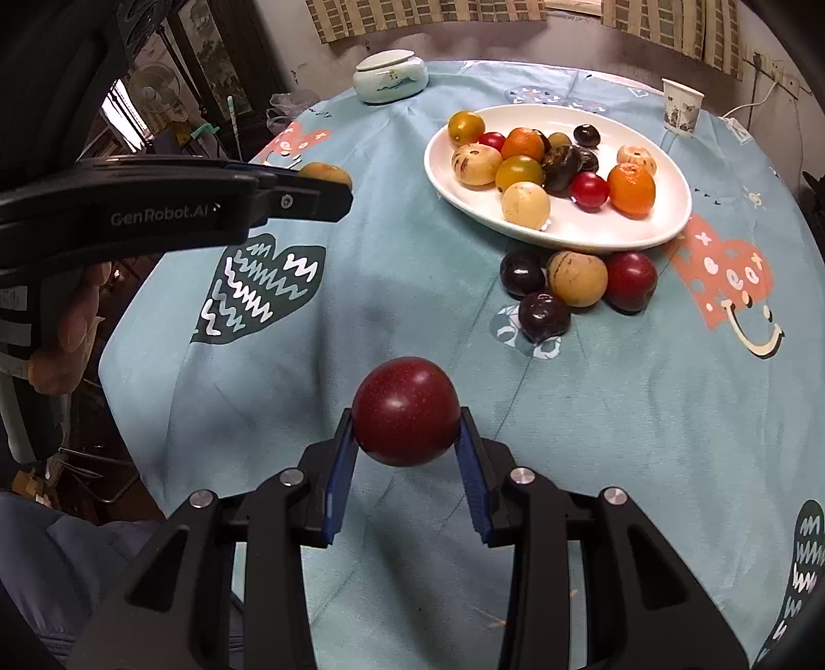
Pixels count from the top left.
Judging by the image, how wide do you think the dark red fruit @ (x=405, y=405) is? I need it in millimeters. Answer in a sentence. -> To fit around the dark red fruit @ (x=405, y=405), the fingers should spread 38 millimeters.
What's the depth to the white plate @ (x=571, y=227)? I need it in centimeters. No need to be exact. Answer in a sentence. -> The estimated depth of the white plate @ (x=571, y=227) from the camera is 21 centimeters.
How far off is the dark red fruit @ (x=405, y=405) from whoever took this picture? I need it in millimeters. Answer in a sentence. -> The camera sees the dark red fruit @ (x=405, y=405) at a depth of 101 millimeters.
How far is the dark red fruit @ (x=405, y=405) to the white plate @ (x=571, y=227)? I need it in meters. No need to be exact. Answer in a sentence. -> As the crow flies, the dark red fruit @ (x=405, y=405) to the white plate @ (x=571, y=227) is 0.20 meters.
